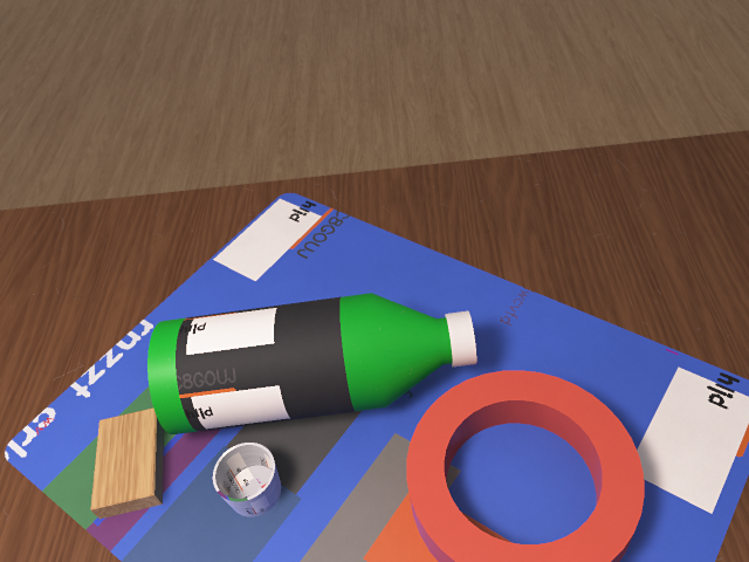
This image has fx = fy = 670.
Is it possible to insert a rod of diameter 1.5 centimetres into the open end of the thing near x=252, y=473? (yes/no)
Yes.
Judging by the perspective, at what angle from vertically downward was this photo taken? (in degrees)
42
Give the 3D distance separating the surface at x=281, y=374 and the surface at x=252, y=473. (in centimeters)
6.3
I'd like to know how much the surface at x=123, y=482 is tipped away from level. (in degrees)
0
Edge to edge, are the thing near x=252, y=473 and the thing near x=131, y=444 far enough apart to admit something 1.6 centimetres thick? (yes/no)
Yes.
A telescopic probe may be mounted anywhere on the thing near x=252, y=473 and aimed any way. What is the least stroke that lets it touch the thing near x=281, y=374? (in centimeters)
1.2
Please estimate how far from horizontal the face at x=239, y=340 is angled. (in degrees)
9
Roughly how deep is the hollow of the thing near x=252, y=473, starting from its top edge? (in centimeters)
2.0
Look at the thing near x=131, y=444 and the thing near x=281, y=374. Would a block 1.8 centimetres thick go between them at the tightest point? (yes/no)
No.
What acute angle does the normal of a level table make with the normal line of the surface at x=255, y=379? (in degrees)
50
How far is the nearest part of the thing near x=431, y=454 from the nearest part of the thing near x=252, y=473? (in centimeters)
6.8
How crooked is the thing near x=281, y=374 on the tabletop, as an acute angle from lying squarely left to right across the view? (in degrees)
4
